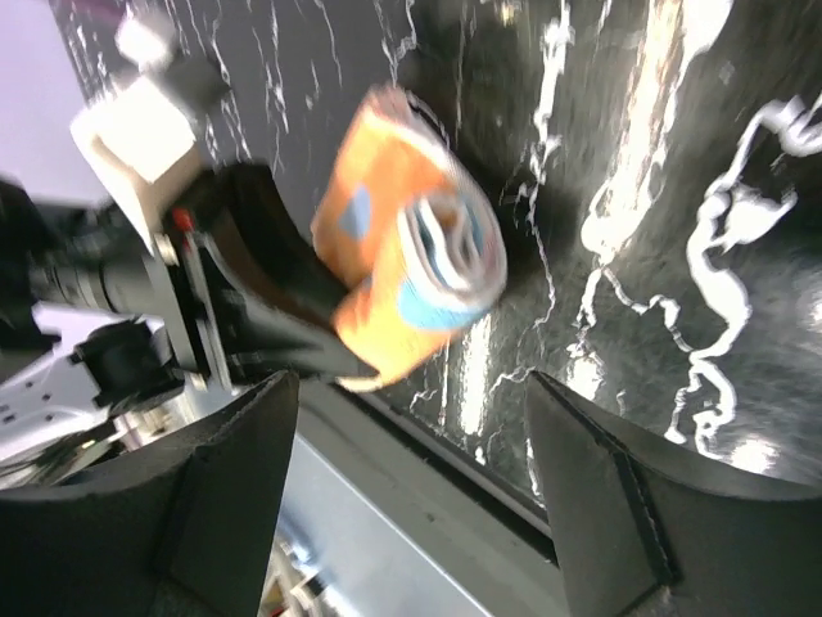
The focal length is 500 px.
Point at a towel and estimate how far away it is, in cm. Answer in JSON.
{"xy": [403, 228], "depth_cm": 19.3}
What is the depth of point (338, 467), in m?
0.505
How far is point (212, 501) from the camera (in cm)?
8.6
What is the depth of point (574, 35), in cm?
16.9
